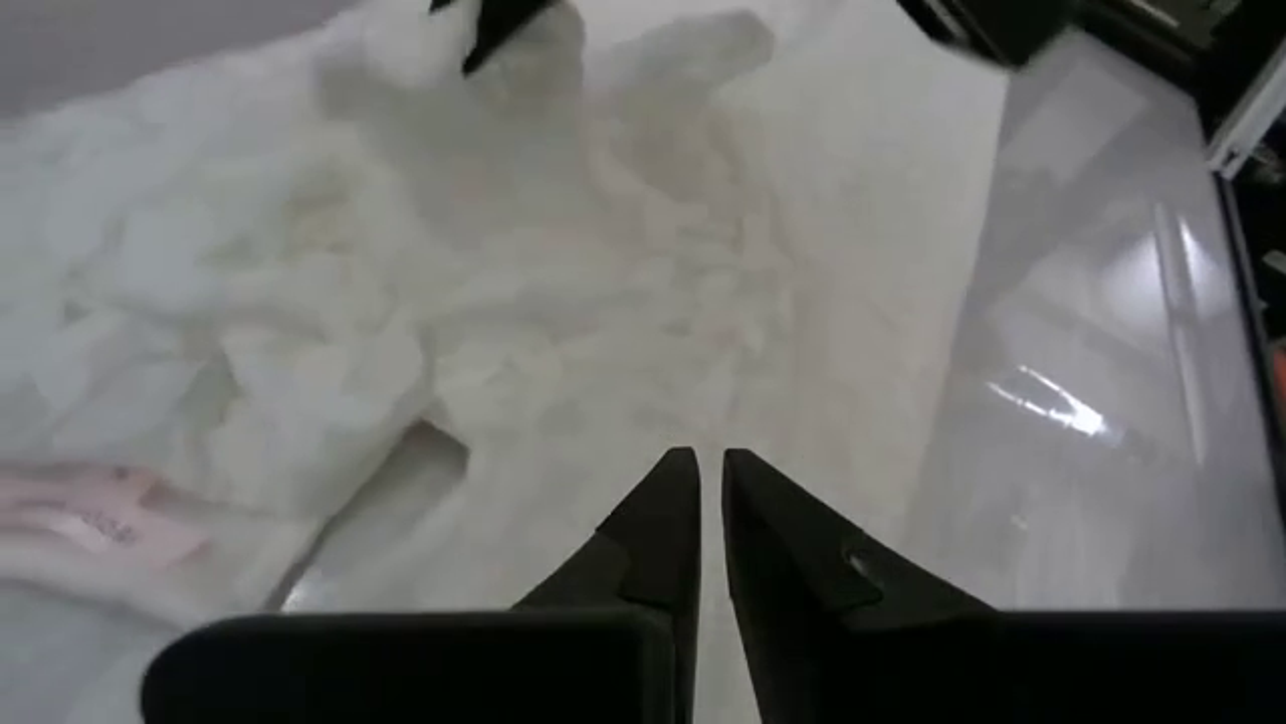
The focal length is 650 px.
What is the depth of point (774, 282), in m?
0.24
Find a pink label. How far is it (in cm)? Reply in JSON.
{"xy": [77, 503], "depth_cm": 12.7}
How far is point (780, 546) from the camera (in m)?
0.07
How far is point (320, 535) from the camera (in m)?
0.14
